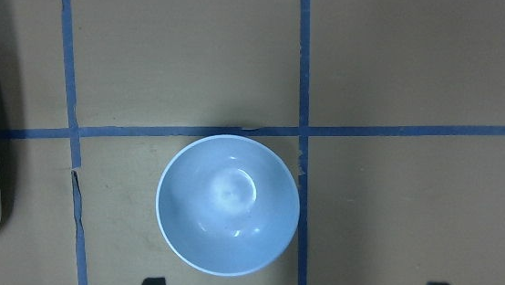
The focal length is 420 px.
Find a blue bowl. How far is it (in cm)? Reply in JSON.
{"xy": [228, 202], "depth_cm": 45.1}
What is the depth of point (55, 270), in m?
0.47
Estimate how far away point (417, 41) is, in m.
0.43
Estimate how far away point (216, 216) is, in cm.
45.2
